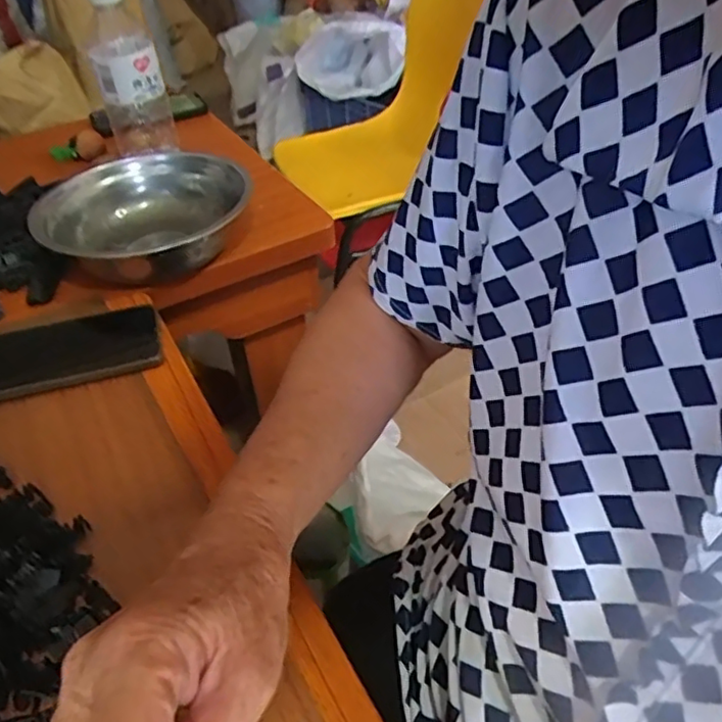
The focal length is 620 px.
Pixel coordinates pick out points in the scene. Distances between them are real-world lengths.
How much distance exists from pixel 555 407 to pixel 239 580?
5.43 inches

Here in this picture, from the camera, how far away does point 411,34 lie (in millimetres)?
1253

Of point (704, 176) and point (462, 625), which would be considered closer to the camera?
point (704, 176)

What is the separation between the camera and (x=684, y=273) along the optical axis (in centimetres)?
20.2

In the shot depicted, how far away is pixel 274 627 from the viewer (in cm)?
22.4

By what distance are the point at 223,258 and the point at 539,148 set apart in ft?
1.348

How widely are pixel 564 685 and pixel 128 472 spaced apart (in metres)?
0.298

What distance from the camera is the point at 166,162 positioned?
64.4cm

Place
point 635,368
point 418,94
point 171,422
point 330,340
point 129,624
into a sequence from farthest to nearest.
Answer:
point 418,94
point 171,422
point 330,340
point 635,368
point 129,624

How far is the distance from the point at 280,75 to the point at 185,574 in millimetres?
2093

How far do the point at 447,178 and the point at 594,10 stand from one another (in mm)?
97

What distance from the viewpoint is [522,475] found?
0.915 feet

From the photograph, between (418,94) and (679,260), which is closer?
(679,260)

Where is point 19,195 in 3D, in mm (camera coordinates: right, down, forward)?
(-379, -184, 674)

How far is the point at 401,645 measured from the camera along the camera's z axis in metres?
0.388

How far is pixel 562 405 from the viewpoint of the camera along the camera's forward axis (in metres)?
0.246

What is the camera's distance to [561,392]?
0.804 ft

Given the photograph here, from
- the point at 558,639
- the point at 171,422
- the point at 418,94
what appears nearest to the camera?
the point at 558,639

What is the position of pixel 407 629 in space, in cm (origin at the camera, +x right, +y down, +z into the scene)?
(2.9, 16.9, 39.3)

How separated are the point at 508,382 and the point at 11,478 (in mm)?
327

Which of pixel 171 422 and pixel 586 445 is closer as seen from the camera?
pixel 586 445

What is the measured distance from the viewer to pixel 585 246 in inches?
9.14

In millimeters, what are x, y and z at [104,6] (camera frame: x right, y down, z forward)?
(-269, -373, 637)
